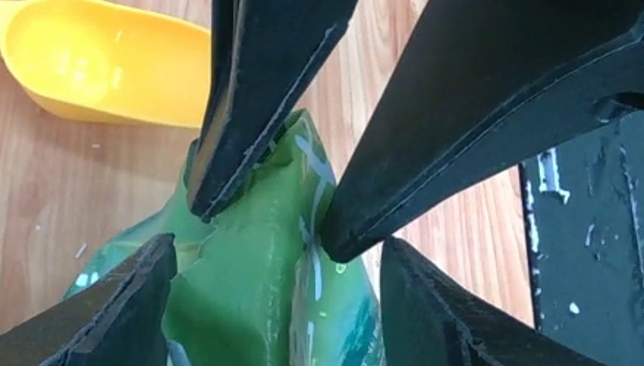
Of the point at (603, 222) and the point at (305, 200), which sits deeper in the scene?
The point at (603, 222).
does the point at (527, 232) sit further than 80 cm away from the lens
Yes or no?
No.
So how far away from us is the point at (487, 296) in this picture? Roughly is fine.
34 cm.
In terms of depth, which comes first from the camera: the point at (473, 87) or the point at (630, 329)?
The point at (473, 87).
